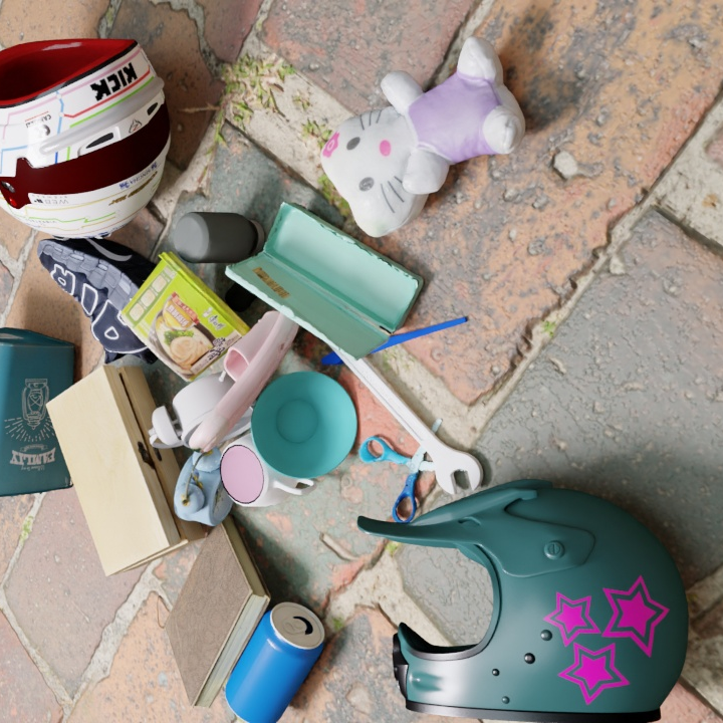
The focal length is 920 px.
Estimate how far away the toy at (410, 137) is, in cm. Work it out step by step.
Edges: (332, 185), (503, 68)
Real size ≈ 20.3 cm
Size in the image = sqrt((503 - 332)^2 + (185 - 68)^2) = 207 px
Distance from the camera = focal length * real size / size in the image = 920 * 20.3 / 207 = 90.2 cm
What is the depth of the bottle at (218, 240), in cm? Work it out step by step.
Edges: (170, 236), (265, 236)
Real size ≈ 11.1 cm
Size in the image = 265 - 170 = 95 px
Distance from the camera = focal length * real size / size in the image = 920 * 11.1 / 95 = 107.5 cm
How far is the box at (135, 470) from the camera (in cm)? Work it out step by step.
Edges: (86, 376), (157, 558)
Real size ≈ 25.7 cm
Size in the image = sqrt((157 - 86)^2 + (558 - 376)^2) = 195 px
Distance from the camera = focal length * real size / size in the image = 920 * 25.7 / 195 = 121.3 cm
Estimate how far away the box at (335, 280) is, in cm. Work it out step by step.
Edges: (263, 245), (400, 327)
Real size ≈ 17.1 cm
Size in the image = sqrt((400 - 263)^2 + (327 - 245)^2) = 160 px
Distance from the camera = focal length * real size / size in the image = 920 * 17.1 / 160 = 98.3 cm
